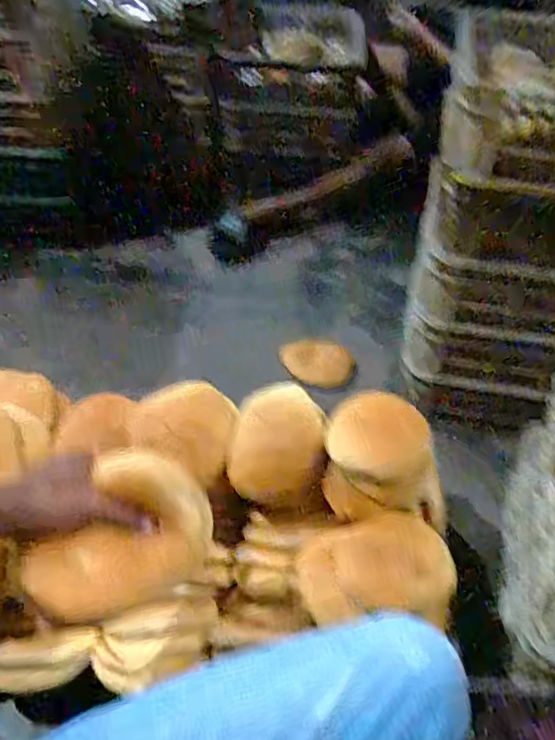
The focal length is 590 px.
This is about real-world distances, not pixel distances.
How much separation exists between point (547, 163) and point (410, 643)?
68.2 centimetres

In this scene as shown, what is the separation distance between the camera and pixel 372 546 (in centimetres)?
77.1

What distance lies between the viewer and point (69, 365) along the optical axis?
1453 millimetres

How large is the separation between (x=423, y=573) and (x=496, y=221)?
54.1cm

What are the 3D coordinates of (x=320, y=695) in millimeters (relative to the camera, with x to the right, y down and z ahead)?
(33, 242, 439)

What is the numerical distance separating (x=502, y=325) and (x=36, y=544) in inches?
30.91

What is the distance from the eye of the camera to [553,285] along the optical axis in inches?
36.24

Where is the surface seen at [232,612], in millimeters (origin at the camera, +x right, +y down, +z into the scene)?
(-57, 321, 790)

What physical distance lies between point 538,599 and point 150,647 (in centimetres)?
52.3

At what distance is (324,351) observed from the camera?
130.5 centimetres

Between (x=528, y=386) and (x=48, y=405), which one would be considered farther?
(x=528, y=386)

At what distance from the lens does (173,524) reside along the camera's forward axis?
0.591 meters

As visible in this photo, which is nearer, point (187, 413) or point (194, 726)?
point (194, 726)

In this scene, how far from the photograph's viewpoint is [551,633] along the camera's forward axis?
0.770 metres

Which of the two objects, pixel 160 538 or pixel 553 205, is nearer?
pixel 160 538

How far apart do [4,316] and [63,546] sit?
980 millimetres

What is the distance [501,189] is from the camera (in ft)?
2.823

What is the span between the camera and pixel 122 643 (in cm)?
77.2

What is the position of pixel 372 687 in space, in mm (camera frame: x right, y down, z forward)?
(73, 240, 443)

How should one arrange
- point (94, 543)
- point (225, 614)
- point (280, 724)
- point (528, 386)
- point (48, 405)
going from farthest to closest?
point (528, 386)
point (48, 405)
point (225, 614)
point (94, 543)
point (280, 724)

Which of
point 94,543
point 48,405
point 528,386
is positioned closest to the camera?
point 94,543

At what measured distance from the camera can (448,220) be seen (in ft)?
3.143

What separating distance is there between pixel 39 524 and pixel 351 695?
306 millimetres
